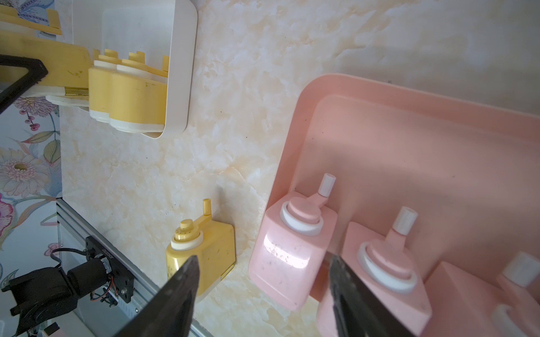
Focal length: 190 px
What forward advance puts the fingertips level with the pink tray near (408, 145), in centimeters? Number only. 9.1
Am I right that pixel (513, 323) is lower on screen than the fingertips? yes
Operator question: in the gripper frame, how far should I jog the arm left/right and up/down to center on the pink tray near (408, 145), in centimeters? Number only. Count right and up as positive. [12.5, 2.6]
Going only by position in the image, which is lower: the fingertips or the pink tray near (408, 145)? the fingertips
